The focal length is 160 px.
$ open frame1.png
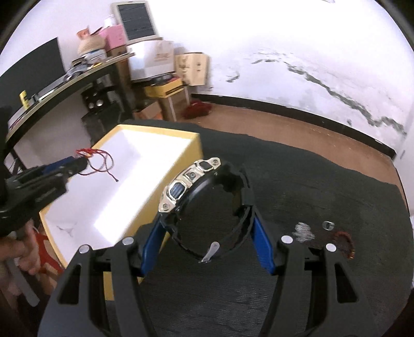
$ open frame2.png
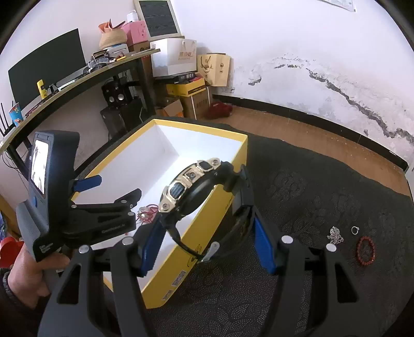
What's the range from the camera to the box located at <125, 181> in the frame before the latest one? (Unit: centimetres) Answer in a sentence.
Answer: Its depth is about 35.9 centimeters.
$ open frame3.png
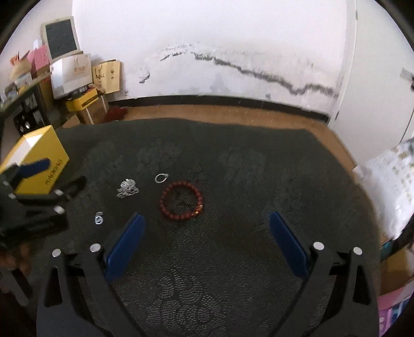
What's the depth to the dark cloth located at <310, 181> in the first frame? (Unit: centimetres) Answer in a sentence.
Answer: The depth is 30.6 centimeters.
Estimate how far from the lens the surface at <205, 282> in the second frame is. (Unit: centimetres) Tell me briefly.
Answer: 20.4 centimeters.
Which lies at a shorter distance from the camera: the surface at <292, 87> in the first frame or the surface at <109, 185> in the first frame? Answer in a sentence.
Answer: It's the surface at <109, 185> in the first frame.
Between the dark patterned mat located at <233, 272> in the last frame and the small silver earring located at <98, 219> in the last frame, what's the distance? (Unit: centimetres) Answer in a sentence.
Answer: It's about 20.9 centimeters.
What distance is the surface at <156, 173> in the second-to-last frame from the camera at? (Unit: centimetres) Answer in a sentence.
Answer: It's roughly 38.1 centimeters from the lens.
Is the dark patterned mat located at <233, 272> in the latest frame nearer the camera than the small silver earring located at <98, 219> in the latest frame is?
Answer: yes
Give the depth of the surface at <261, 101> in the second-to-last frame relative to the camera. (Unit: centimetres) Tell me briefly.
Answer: 144.1 centimeters or so.
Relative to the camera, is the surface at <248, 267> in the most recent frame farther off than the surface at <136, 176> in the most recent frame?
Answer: no
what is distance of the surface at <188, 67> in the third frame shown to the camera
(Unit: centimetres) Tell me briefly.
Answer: Looks like 122.6 centimeters.
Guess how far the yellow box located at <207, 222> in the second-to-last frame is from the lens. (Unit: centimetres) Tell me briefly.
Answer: Roughly 20.9 centimeters.
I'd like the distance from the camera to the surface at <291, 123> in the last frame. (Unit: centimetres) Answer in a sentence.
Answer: I'd say 129.6 centimeters.
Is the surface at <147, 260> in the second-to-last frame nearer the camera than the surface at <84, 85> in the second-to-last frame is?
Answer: yes
